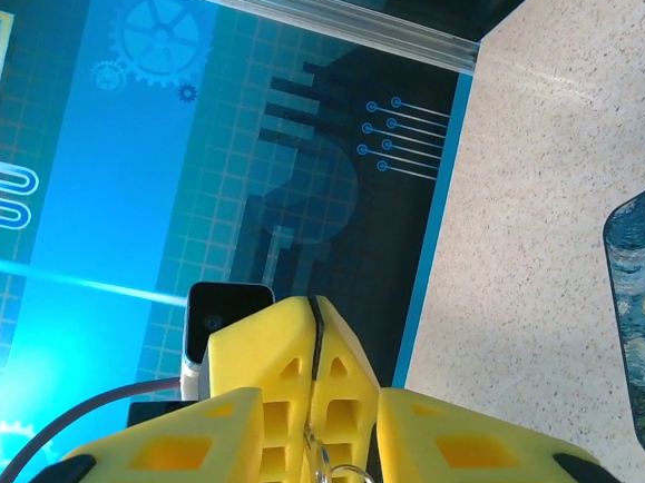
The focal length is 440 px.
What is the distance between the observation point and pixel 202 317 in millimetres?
202

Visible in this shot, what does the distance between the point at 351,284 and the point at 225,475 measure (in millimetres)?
669

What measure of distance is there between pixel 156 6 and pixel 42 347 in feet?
1.839

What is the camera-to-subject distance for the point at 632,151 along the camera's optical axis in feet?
1.105

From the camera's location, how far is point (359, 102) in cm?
72.6

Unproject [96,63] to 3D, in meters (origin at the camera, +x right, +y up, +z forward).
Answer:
(-0.350, 0.275, 0.666)

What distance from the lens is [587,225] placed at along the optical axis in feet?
1.195

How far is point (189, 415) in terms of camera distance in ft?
0.250

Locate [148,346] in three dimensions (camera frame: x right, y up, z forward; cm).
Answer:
(-27.4, -16.6, 67.8)

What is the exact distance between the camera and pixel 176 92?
0.684 m

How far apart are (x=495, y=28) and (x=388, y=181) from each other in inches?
10.68

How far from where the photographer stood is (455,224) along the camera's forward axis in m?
0.615

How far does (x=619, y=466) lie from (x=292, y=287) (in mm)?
497

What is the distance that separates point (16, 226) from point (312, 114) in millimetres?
491

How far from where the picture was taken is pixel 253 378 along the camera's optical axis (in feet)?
0.362

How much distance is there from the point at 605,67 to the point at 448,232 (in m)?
0.288

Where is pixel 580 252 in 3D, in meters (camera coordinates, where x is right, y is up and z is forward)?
(0.216, -0.009, 0.366)

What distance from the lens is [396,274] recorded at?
2.417 feet

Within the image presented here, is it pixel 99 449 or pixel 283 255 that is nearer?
pixel 99 449

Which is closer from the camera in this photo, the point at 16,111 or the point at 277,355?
the point at 277,355

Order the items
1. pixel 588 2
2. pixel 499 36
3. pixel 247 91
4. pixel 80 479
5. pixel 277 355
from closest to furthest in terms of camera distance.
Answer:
pixel 80 479 → pixel 277 355 → pixel 588 2 → pixel 499 36 → pixel 247 91

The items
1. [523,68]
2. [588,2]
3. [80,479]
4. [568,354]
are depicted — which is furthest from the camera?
[523,68]

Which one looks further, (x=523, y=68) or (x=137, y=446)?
(x=523, y=68)
